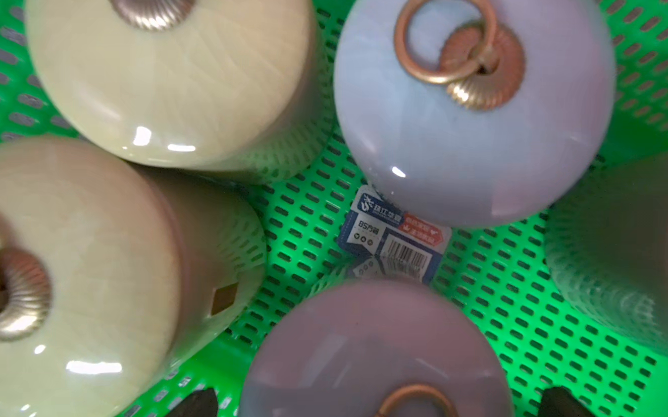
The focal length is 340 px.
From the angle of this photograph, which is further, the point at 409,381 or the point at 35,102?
the point at 35,102

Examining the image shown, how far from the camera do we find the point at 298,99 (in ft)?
0.351

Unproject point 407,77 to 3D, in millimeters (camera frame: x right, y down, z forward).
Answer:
(20, -32, 89)

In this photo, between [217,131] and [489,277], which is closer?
[217,131]

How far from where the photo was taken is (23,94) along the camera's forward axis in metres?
0.140

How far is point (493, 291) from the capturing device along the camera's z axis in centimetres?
17.3

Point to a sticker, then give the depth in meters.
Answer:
(391,234), 0.179 meters

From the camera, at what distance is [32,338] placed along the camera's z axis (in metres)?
0.094

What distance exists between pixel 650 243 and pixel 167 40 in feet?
0.498

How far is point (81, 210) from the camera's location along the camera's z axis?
9.7 centimetres

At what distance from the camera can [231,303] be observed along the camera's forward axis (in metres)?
0.136

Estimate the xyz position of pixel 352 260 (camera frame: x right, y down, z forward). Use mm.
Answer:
(10, 26, 177)

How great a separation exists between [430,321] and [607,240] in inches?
3.32

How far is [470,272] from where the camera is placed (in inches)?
6.87

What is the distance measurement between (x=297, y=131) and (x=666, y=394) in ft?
0.737

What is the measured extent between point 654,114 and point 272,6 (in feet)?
0.581

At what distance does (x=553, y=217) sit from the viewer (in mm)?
165

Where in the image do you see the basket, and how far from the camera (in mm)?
(576, 339), 167 mm

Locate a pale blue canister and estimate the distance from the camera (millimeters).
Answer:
(341, 339), 91 millimeters

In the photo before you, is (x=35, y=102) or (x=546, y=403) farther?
(x=35, y=102)
